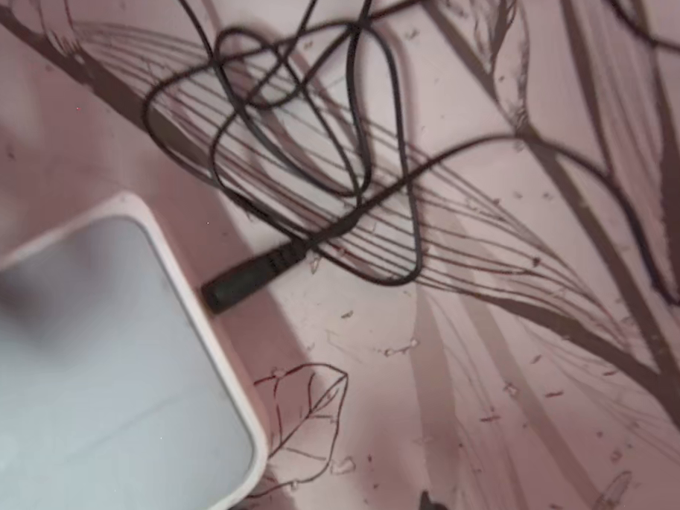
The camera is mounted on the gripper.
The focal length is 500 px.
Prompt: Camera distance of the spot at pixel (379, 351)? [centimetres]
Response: 14.0 centimetres

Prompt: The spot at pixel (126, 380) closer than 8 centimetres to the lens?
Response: No

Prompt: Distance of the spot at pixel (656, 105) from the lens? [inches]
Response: 6.1 inches

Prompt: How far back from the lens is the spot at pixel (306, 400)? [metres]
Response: 0.136 metres

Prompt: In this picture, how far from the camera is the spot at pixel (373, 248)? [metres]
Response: 0.141 metres

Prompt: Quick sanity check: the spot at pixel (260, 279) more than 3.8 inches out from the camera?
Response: Yes

